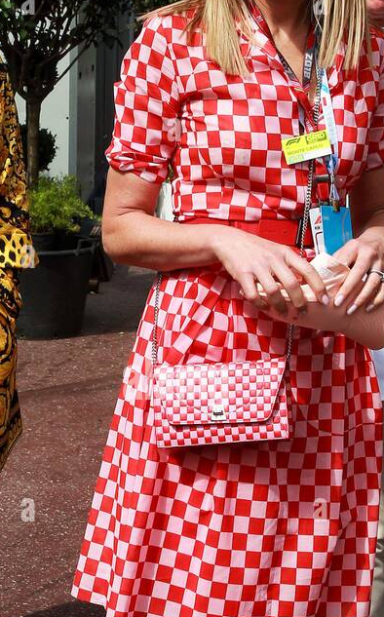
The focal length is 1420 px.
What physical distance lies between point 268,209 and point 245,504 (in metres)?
0.56

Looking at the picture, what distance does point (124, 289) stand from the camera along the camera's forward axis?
10.9m

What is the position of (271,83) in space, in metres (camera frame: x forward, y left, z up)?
(2.61, -0.14, 0.41)

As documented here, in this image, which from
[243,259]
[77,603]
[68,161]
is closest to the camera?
[243,259]

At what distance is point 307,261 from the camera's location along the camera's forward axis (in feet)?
8.43

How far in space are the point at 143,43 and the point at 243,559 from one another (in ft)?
3.21

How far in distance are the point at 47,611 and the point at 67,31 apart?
594 centimetres

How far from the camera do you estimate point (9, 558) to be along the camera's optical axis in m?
5.14

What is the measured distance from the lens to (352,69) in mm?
2708

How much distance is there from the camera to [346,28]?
106 inches

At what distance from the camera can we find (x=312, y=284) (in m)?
2.50

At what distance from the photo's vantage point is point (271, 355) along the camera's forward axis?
8.75 feet

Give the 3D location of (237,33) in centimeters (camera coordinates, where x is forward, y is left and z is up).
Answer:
(262, -8, 50)

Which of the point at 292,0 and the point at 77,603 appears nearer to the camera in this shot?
the point at 292,0

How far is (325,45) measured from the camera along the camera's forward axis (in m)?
2.69

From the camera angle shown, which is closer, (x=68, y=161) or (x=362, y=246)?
(x=362, y=246)

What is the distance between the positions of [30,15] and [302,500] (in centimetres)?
723

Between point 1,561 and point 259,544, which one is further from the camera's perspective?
point 1,561

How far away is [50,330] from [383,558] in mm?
5436

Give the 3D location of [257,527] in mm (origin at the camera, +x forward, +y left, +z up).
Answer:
(2667, -125, -416)

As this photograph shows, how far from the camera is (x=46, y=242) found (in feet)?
28.9

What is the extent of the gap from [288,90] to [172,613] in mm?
1008

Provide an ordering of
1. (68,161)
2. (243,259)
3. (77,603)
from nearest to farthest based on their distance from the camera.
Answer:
(243,259)
(77,603)
(68,161)
